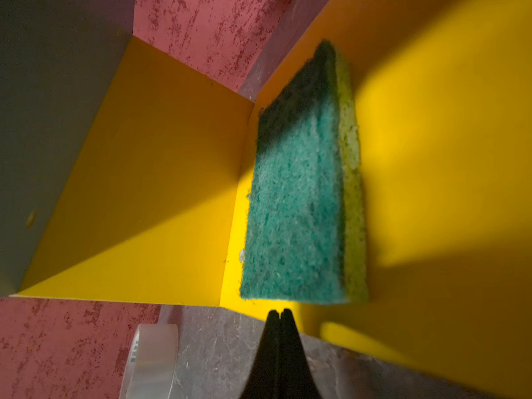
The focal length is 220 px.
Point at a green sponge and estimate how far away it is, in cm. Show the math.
Pixel: (296, 207)
Opposite edges: (303, 302), (321, 40)
Size in pixels = √((321 - 303)² + (302 - 40)²) = 263 px
Real size ≈ 11.5 cm
Distance from the camera = focal length · real size / size in pixels = 220 · 11.5 / 263 = 9.6 cm
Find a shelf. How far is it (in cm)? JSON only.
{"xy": [462, 155], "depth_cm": 6.5}
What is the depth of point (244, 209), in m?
0.188
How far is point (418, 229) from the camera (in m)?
0.070
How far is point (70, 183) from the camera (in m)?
0.149
